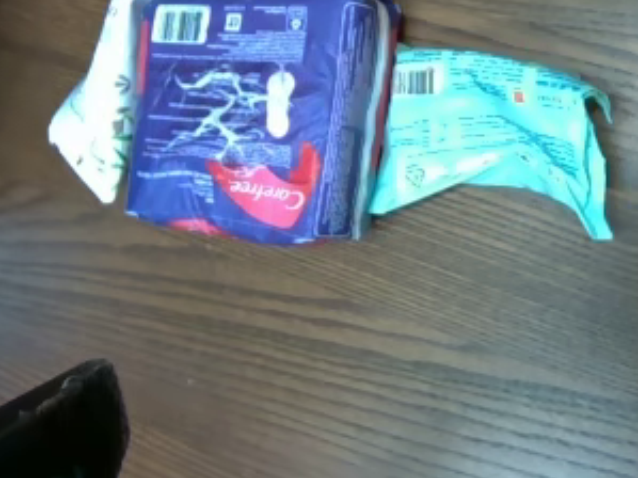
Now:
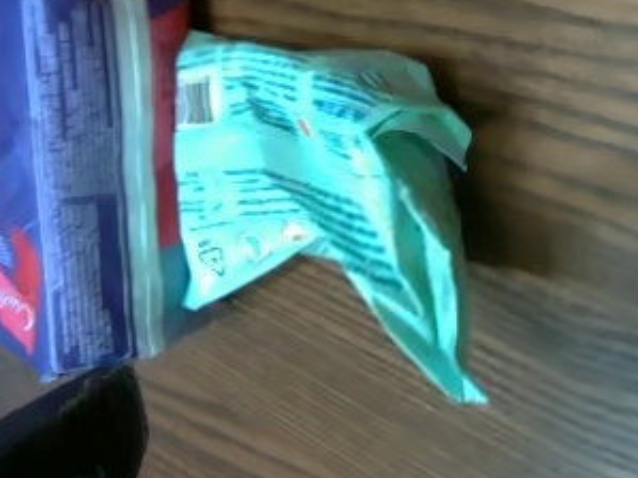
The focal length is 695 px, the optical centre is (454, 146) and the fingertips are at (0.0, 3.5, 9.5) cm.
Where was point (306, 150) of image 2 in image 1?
[517, 109]
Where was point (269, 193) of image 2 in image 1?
[497, 129]
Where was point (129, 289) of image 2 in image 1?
[356, 191]
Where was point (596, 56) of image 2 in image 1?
out of view
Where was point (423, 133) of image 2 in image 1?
[599, 101]
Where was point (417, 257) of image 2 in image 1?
[588, 160]
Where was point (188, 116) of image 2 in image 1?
[409, 90]
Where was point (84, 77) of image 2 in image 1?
[365, 56]
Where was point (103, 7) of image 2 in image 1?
[376, 18]
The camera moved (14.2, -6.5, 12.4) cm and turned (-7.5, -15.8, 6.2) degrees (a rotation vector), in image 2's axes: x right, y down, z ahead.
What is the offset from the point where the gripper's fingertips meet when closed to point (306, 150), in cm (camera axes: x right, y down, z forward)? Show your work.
Same point in image 1: (517, 109)
Lens distortion: small
With the camera's turn undone = (517, 109) rotated by (7.5, 15.8, -6.2) degrees = (713, -8)
Disparity in x = 713 − 306 = 407 px
Pixels from centre = 713 − 454 = 259 px
Depth = (focal length × move right − pixels from centre × move ahead) / disparity = (695 × 14.2 − 259 × 12.4) / 407 = (9869 − 3211.6) / 407 = 6657.4 / 407 = 16.4 cm
Right of the camera = (x − centre x) × depth / focal length = (306 − 454) × 16.4 / 695 = -3.5 cm
Down from the camera = (y − centre y) × depth / focal length = (150 − 146) × 16.4 / 695 = 0.1 cm
Offset = (right, down, depth) − fingertips = (-3.5, 0.1, 16.4) − (0.0, 3.5, 9.5) = (-3.5, -3.4, 6.9) cm
Between the fingers? no
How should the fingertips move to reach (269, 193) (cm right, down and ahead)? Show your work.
Same point in image 1: (497, 129)
Lens distortion: small
With the camera's turn undone = (497, 129) rotated by (7.5, 15.8, -6.2) degrees = (692, 17)
Disparity in x = 692 − 269 = 423 px
Pixels from centre = 692 − 454 = 238 px
Depth = (focal length × move right − pixels from centre × move ahead) / disparity = (695 × 14.2 − 238 × 12.4) / 423 = (9869 − 2951.2) / 423 = 6917.8 / 423 = 16.4 cm
Right of the camera = (x − centre x) × depth / focal length = (269 − 454) × 16.4 / 695 = -4.4 cm
Down from the camera = (y − centre y) × depth / focal length = (193 − 146) × 16.4 / 695 = 1.1 cm
Offset = (right, down, depth) − fingertips = (-4.4, 1.1, 16.4) − (0.0, 3.5, 9.5) = (-4.4, -2.4, 6.9) cm
Between the fingers? no
